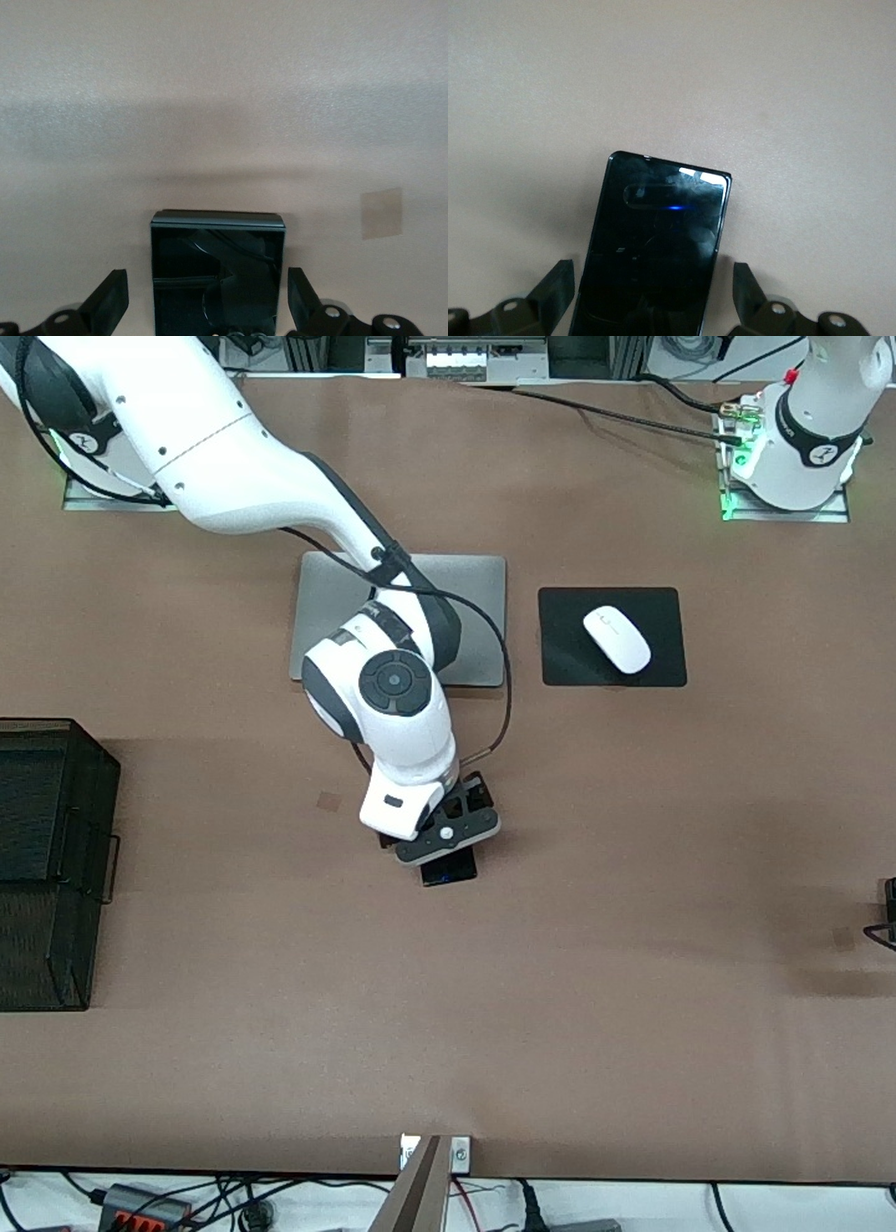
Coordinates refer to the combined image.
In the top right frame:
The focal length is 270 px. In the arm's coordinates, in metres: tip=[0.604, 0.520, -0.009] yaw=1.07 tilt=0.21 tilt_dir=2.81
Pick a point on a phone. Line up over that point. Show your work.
Phone: at (654, 245)
Going straight down, the gripper lands at: (656, 267)
Error right in the picture ≈ 0.001 m
Error up in the picture ≈ 0.017 m
Picture right, in the arm's axes = (cos(yaw), sin(yaw)) = (cos(1.07), sin(1.07)) = (0.480, 0.877)
Picture up, in the arm's axes = (-sin(yaw), cos(yaw)) = (-0.877, 0.480)
Move = error right * picture right + error up * picture up = 0.001 * (0.480, 0.877) + 0.017 * (-0.877, 0.480) = (-0.014, 0.009) m
Target = tip + move = (0.604, 0.520) + (-0.014, 0.009) = (0.590, 0.529) m
Distance to move = sqrt((-0.014)^2 + 0.009^2) = 0.017 m
Lined up before the move (within 0.02 m)? 0.017 < 0.02, so yes
